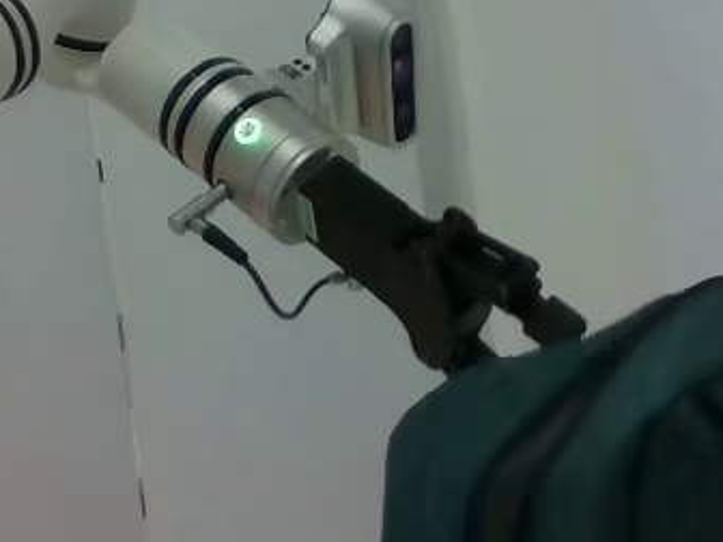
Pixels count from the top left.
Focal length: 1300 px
Query: How distant is the spot at pixel column 29, row 534 from the spot at pixel column 65, row 143?
A. 0.28 metres
B. 0.44 metres
Result: B. 0.44 metres
Query: Let me know the depth of the spot at pixel column 140, row 388.
A. 0.94 metres
B. 1.49 metres
Result: B. 1.49 metres
Query: Compute the depth of the spot at pixel column 295, row 37 in camera coordinates.
A. 1.45 metres
B. 0.87 metres
Result: A. 1.45 metres
Query: How far does the spot at pixel column 29, row 534 lie from the point of view of this shot?
A. 3.46 metres
B. 2.25 metres
C. 1.46 metres
D. 5.31 metres
Result: C. 1.46 metres
Query: I'm wondering how far the spot at pixel column 461, row 69 is from the spot at pixel column 229, row 534.
A. 0.58 metres
B. 0.90 metres
Result: A. 0.58 metres
Query: Please report the distance between the lens and the spot at pixel column 461, row 69.
A. 5.47 metres
B. 2.72 metres
C. 1.35 metres
Result: C. 1.35 metres
